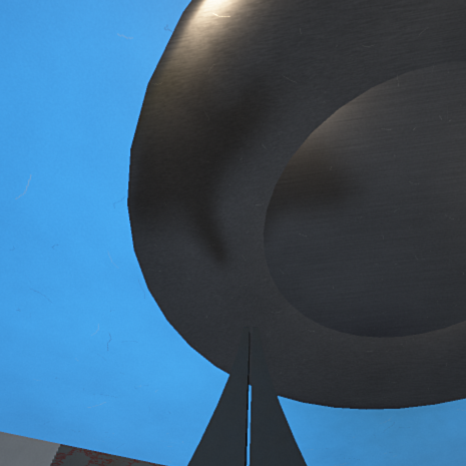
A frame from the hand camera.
Align with the plate at (x=369, y=192): left or right?
Right.

From the tips of the fingers, how far forward along the approach axis is the plate at (x=369, y=192)?
1.1 inches.

How far away along the pointing direction is the point at (x=408, y=439) from the gripper fingertips?
1.3 inches.

Measure how far the point at (x=165, y=17) is from the gripper's fingertips.
4.0 inches.

